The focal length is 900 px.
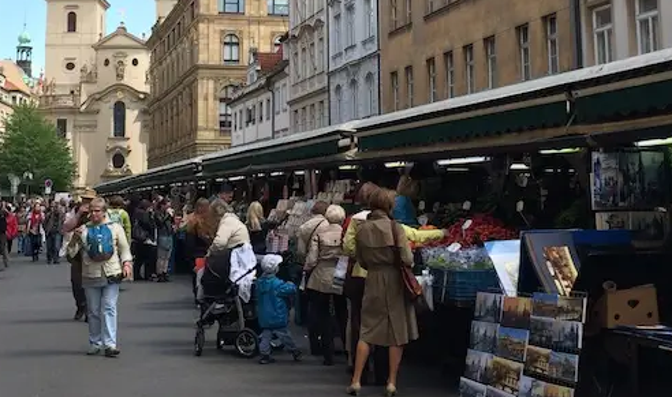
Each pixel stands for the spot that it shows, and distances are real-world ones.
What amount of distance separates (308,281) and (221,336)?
1.53 m

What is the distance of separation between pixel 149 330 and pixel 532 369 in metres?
7.56

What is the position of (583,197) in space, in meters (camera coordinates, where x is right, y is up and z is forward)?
(2.71, 0.02, 9.99)

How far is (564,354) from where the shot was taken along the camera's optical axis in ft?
21.8

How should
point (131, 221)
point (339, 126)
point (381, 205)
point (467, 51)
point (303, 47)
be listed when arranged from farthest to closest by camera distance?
1. point (303, 47)
2. point (467, 51)
3. point (131, 221)
4. point (339, 126)
5. point (381, 205)

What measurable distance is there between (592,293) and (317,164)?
28.4 ft

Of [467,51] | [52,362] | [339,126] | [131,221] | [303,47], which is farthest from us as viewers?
[303,47]

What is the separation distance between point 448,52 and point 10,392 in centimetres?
2345

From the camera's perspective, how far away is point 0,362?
34.5 feet

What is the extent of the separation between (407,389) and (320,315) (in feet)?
6.13

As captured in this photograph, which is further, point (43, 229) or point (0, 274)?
point (43, 229)

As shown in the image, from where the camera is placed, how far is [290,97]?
52.0 meters

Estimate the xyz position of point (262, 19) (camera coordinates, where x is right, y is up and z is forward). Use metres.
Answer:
(-6.41, 15.71, 78.25)

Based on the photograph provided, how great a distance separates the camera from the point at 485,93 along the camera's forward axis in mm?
10534

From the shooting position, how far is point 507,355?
7.30 meters

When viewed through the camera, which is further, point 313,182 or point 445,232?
point 313,182

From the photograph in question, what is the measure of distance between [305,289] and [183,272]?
14.0m

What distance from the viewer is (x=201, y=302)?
1118 centimetres

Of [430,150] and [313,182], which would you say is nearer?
[430,150]

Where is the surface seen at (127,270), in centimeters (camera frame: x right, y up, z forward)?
(-256, -89, 1094)

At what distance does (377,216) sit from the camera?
8.69 metres

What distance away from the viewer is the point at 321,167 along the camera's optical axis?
15.5m

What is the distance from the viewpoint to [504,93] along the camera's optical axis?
32.0 ft
